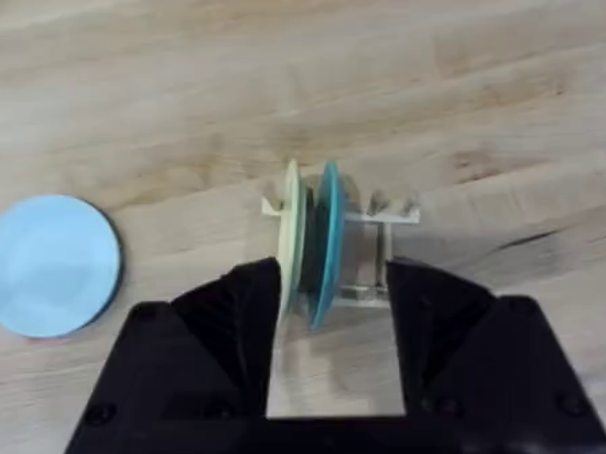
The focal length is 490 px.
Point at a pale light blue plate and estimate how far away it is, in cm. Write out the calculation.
Position in the image: (49, 263)
Edges: (49, 194), (49, 337)
Apparent size = 337 - 194 = 143 px
Physical size ≈ 11.6 cm
Distance = focal length * physical size / apparent size = 490 * 11.6 / 143 = 39.7 cm
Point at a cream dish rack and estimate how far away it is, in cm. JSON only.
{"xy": [384, 216], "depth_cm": 39.8}
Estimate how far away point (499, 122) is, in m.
0.413
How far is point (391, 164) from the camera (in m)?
0.410
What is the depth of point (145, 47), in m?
0.428
